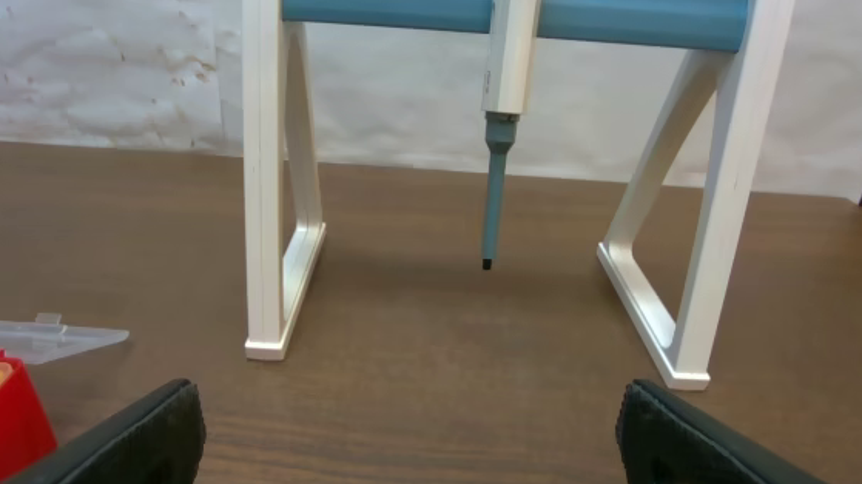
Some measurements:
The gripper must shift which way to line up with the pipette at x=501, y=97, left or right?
right
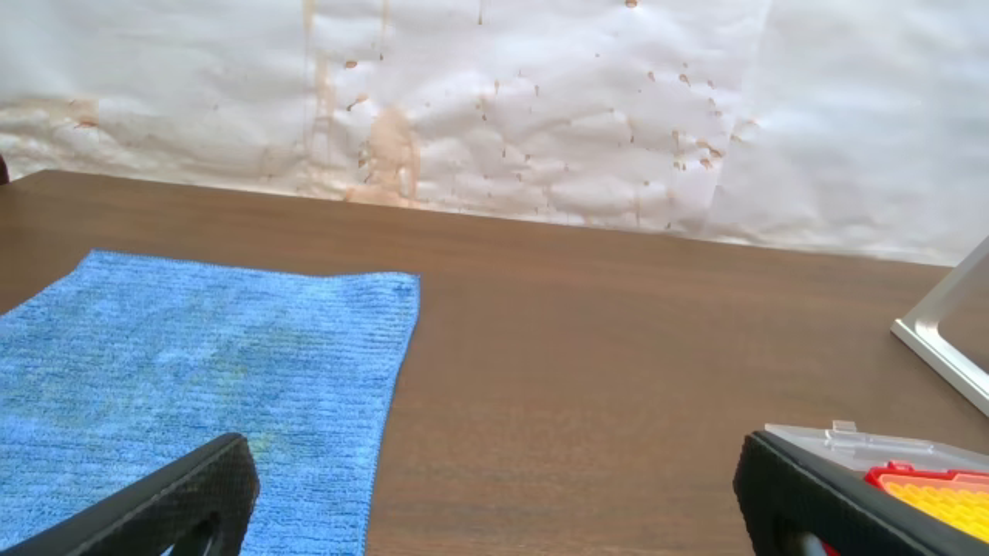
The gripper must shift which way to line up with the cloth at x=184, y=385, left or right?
left
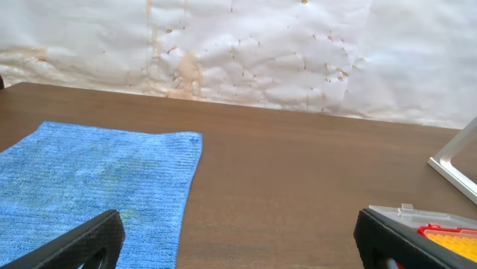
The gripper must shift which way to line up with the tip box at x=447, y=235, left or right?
right
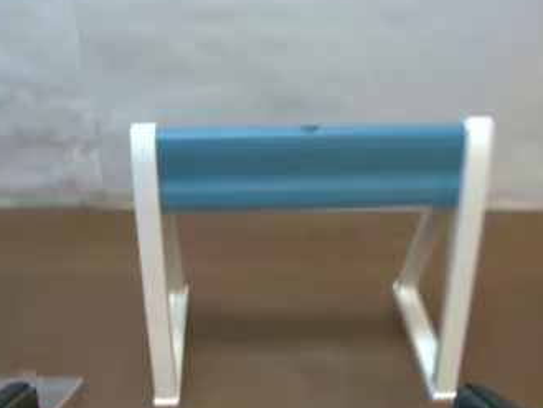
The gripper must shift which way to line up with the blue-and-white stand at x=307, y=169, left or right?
right
